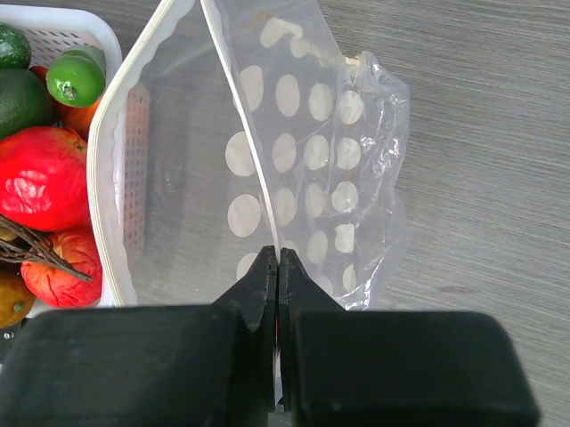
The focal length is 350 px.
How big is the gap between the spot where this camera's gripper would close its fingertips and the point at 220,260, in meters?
0.255

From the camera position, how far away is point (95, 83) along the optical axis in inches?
8.35

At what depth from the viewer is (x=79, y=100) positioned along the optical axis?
0.690ft

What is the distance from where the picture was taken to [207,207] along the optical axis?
0.384m

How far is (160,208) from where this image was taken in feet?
1.264

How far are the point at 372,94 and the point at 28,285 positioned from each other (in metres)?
0.340

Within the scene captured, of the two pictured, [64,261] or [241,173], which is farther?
[241,173]

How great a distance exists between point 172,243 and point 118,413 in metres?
0.381

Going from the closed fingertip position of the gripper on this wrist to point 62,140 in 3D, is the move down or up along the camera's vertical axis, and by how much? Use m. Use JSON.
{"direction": "up", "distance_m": 0.072}

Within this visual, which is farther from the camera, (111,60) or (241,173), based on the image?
(241,173)

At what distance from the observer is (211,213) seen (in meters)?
0.385

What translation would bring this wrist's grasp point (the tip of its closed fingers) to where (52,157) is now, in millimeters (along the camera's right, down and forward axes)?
(-164, -57, 97)

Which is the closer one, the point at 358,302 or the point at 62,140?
the point at 62,140

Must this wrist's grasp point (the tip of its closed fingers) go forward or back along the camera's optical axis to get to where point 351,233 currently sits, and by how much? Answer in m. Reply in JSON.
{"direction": "forward", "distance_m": 0.194}

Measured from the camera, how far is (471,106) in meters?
0.313

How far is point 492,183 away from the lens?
319 mm

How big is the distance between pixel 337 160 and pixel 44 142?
238 mm

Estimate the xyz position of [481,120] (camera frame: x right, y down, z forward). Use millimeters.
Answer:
(176, -84, 313)

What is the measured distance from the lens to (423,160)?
1.076ft

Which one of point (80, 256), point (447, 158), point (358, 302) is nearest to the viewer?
point (80, 256)

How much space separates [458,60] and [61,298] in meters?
0.394

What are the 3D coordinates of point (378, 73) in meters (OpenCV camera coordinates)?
(0.085, -0.130, 0.323)

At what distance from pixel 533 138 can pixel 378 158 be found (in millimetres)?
134

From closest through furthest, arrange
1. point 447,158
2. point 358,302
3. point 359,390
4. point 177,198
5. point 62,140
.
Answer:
point 359,390 < point 62,140 < point 447,158 < point 358,302 < point 177,198

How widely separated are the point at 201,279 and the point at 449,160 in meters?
0.288

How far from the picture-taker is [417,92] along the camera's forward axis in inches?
12.62

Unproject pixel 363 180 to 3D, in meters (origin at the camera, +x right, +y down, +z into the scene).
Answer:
(0.075, -0.032, 0.339)
